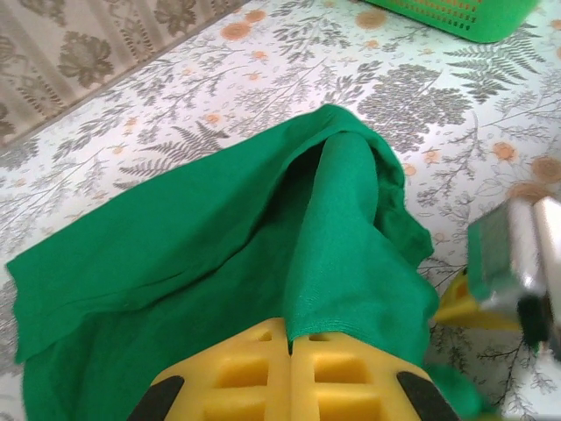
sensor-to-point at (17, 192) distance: 14.0 in
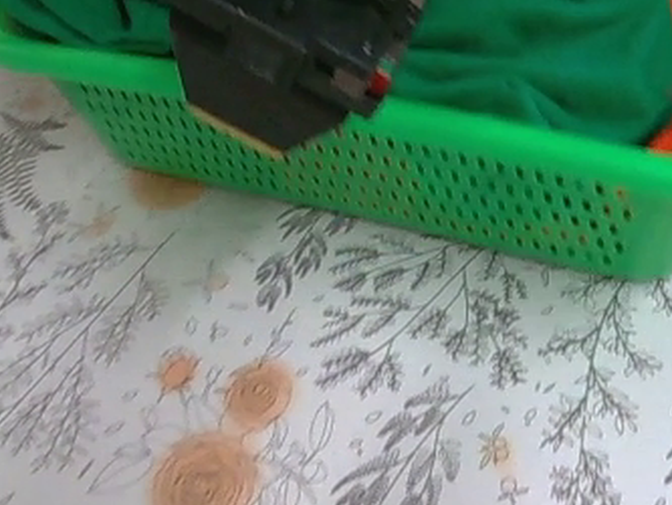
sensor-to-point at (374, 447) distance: 11.7 in
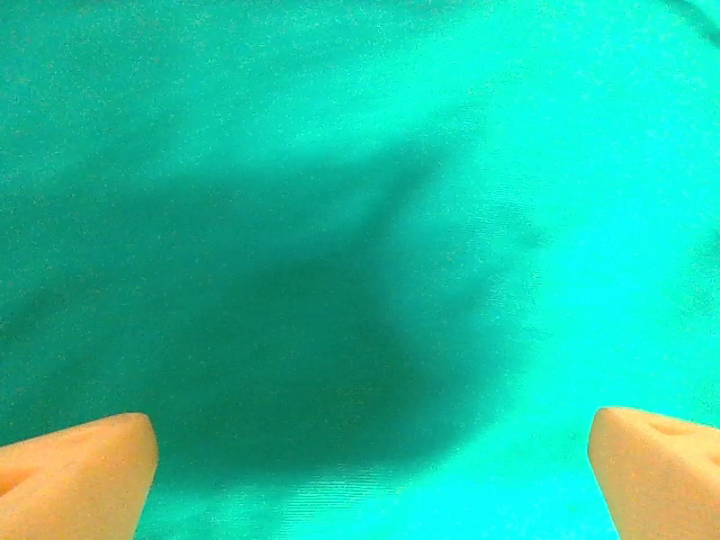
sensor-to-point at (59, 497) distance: 2.6 in
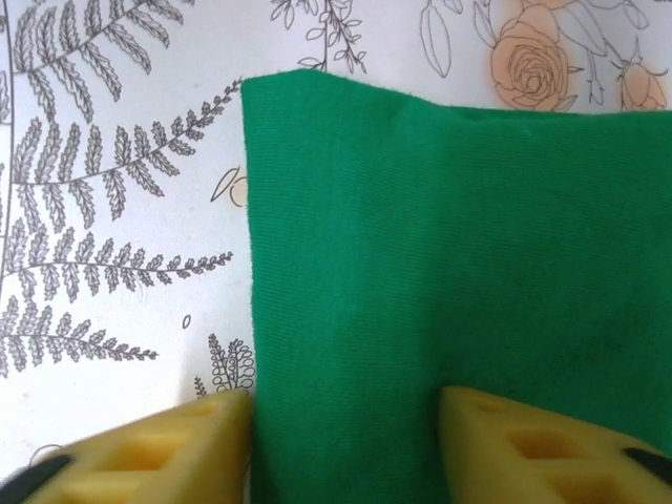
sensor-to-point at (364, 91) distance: 4.0 in
